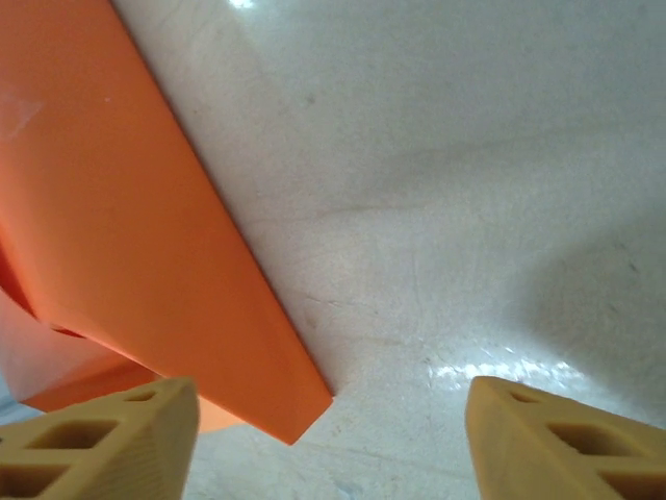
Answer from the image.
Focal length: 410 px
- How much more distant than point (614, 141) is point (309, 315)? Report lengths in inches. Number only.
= 3
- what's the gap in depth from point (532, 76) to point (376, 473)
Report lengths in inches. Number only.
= 3
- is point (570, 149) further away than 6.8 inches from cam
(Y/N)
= N
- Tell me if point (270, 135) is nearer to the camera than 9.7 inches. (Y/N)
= Y
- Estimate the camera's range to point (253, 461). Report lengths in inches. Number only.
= 9
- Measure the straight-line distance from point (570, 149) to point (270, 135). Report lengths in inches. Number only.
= 4
